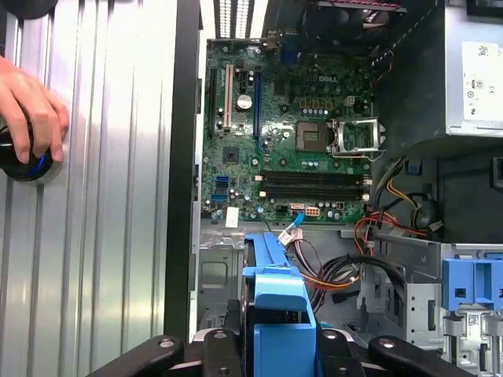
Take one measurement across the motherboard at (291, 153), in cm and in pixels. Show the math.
Actual size ≈ 23.3 cm
Opposite edges: (289, 218), (295, 36)
Size in the image = √((295 - 289)² + (218 - 36)²) = 182 px
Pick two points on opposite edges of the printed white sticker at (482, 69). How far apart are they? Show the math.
Actual size ≈ 7.7 cm
Opposite edges: (482, 42), (482, 119)
Size in the image = 119 - 42 = 77 px
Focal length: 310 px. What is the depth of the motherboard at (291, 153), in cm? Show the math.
Depth = focal length · actual size / size in the image = 310 · 23.3 / 182 = 39.7 cm
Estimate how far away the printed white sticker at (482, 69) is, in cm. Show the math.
Depth = focal length · actual size / size in the image = 310 · 7.7 / 77 = 31.0 cm
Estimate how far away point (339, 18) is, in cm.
31.9
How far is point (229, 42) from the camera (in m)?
0.424
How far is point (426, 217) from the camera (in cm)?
44.5
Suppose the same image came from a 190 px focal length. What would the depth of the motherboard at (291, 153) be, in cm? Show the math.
Depth = focal length · actual size / size in the image = 190 · 23.3 / 182 = 24.3 cm
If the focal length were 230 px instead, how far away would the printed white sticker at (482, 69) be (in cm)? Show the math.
Depth = focal length · actual size / size in the image = 230 · 7.7 / 77 = 23.0 cm
